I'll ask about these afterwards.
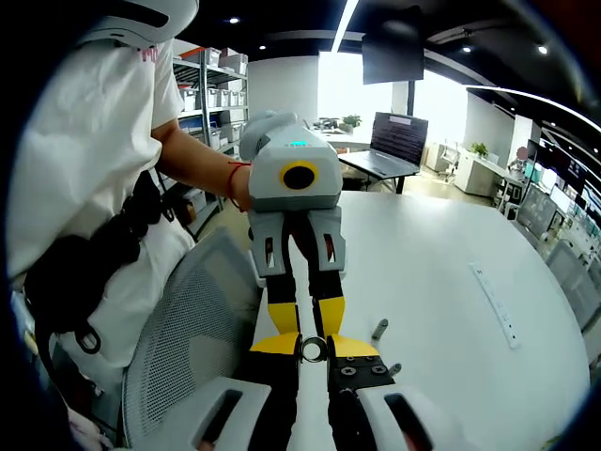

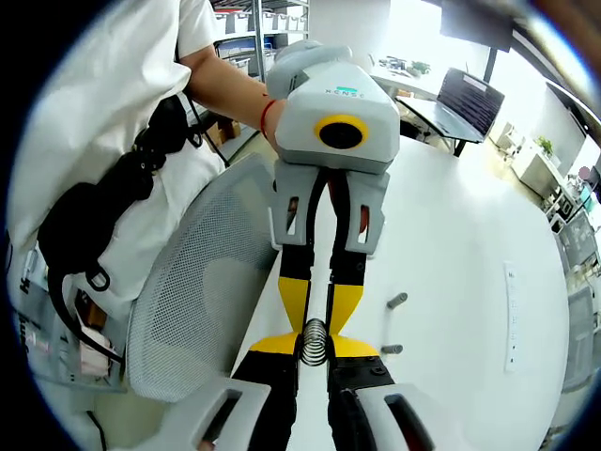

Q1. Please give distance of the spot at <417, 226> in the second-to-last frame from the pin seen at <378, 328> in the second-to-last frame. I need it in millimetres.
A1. 441

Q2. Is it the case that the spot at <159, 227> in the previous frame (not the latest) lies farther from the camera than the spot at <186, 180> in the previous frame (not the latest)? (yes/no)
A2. no

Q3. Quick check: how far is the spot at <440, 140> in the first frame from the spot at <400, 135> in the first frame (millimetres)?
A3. 4086

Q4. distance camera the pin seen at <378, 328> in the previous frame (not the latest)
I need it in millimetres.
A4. 296

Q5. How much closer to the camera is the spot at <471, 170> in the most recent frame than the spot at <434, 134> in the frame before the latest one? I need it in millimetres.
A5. 2857

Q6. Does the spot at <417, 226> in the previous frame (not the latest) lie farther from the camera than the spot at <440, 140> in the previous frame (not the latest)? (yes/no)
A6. no

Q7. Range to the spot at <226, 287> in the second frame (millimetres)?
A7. 311

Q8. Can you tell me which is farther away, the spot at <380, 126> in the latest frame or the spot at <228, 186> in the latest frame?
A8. spot at <228, 186> in the latest frame

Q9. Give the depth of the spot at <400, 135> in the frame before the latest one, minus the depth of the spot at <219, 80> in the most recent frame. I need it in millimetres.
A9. 606

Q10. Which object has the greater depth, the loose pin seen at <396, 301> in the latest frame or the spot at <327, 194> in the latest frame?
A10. spot at <327, 194> in the latest frame

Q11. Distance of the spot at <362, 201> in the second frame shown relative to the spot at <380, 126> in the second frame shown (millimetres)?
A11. 59

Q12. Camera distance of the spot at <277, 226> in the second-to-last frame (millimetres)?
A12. 169

